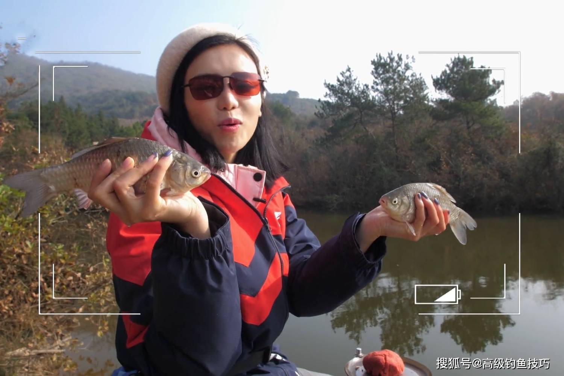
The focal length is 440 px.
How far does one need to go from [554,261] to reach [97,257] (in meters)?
10.9

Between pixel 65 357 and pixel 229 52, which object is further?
pixel 65 357

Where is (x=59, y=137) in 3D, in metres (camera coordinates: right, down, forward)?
(-3.84, -0.87, 7.52)

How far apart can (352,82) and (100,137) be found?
12.6m

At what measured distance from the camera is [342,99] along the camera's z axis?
21203mm

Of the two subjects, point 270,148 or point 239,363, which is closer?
point 239,363

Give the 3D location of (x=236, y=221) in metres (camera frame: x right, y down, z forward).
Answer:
(-0.16, 0.11, 1.49)

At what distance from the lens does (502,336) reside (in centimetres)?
725

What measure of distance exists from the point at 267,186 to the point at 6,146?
478 centimetres

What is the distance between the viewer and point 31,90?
491 cm

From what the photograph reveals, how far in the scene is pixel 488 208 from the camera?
660 inches

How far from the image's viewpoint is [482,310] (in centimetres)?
882

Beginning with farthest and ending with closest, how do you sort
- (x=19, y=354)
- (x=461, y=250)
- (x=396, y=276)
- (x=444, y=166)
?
(x=444, y=166) → (x=461, y=250) → (x=396, y=276) → (x=19, y=354)

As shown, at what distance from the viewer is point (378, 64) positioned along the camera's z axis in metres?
19.5

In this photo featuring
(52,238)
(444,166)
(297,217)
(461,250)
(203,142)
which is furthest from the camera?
(444,166)

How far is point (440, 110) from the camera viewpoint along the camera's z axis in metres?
17.7

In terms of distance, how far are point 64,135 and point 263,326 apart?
31.9 feet

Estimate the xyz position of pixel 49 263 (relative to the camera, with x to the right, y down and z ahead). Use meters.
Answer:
(-2.48, 0.80, 4.64)

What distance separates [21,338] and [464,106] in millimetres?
16245

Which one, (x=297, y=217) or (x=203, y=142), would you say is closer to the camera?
(x=203, y=142)

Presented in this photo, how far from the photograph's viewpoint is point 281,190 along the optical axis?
1858mm

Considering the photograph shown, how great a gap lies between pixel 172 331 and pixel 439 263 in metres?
11.7

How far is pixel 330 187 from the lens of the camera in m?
21.0
